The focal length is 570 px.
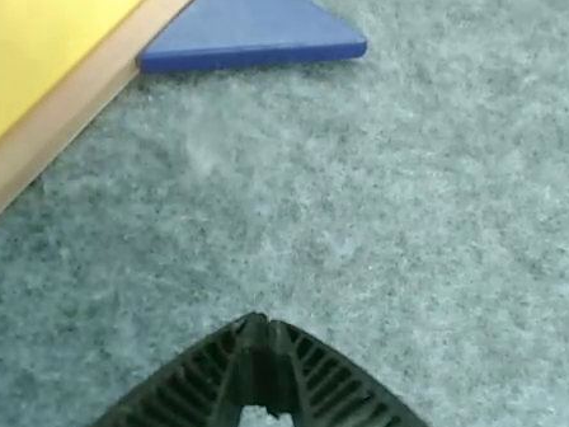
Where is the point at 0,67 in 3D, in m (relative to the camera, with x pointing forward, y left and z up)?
(0.155, 0.075, 0.038)

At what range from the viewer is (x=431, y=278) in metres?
0.159

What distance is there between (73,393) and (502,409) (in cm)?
11.0

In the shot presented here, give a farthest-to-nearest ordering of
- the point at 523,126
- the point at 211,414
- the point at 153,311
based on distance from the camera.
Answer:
the point at 523,126 > the point at 153,311 > the point at 211,414

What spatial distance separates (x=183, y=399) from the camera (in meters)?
0.098

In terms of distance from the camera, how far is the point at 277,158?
0.164m

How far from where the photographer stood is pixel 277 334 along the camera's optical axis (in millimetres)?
117

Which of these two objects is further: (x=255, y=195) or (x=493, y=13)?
(x=493, y=13)

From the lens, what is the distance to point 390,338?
153mm

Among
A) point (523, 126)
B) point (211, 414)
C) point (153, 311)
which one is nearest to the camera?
point (211, 414)

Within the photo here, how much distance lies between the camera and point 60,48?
158 mm

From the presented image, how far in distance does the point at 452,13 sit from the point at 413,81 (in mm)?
30

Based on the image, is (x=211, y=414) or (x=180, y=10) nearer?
(x=211, y=414)

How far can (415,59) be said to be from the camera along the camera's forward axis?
0.180m

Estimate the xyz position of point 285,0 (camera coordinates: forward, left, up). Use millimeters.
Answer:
(179, 0, 66)

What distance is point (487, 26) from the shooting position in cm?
18.6

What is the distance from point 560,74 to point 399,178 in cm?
6.8

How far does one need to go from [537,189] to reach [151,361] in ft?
0.397

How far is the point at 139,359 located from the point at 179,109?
0.070 metres

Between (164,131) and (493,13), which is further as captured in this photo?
(493,13)

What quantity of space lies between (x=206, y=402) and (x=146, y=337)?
2.10 inches

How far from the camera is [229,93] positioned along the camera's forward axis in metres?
0.169

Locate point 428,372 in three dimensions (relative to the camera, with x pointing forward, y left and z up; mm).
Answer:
(151, -39, -43)
